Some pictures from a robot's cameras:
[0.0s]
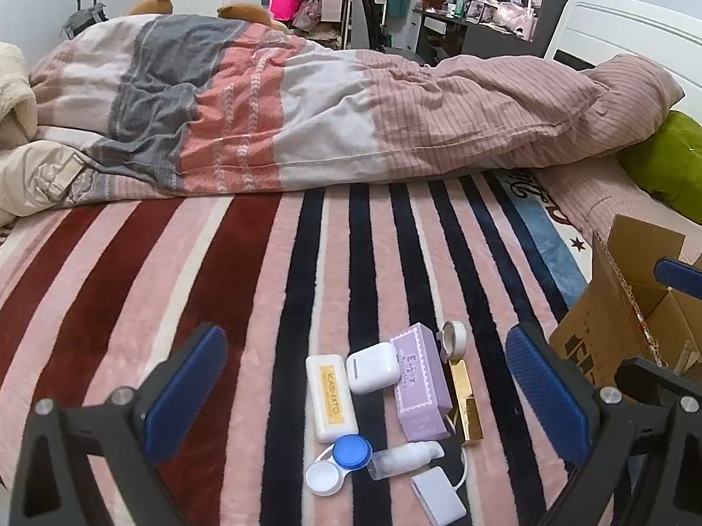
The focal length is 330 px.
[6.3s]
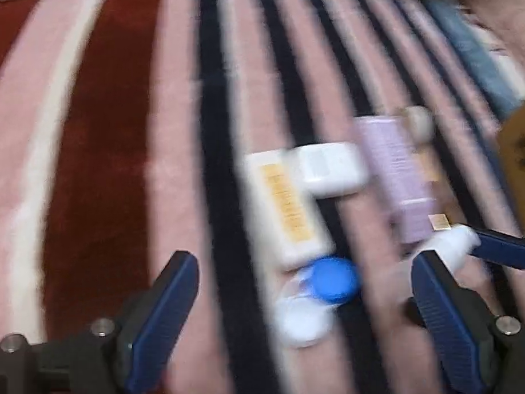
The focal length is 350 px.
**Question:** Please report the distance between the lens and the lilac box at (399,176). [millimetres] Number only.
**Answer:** 249

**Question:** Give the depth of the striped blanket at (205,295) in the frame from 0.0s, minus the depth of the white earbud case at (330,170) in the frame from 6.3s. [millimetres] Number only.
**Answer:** 76

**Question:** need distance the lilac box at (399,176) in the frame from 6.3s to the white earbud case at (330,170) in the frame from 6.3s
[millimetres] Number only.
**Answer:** 50

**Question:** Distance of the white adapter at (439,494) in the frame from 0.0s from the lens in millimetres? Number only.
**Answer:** 195

